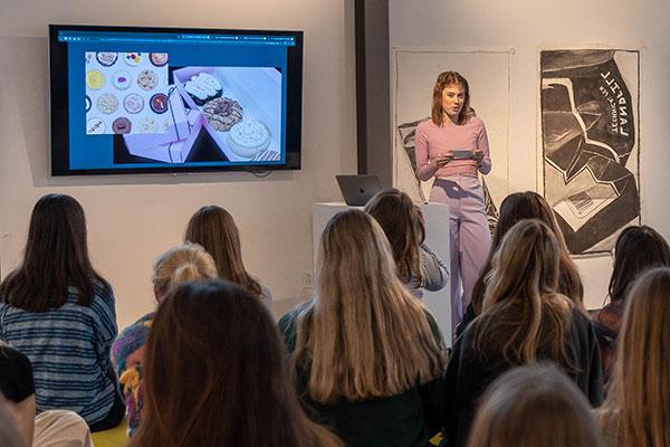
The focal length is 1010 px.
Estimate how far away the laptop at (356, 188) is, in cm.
628.3
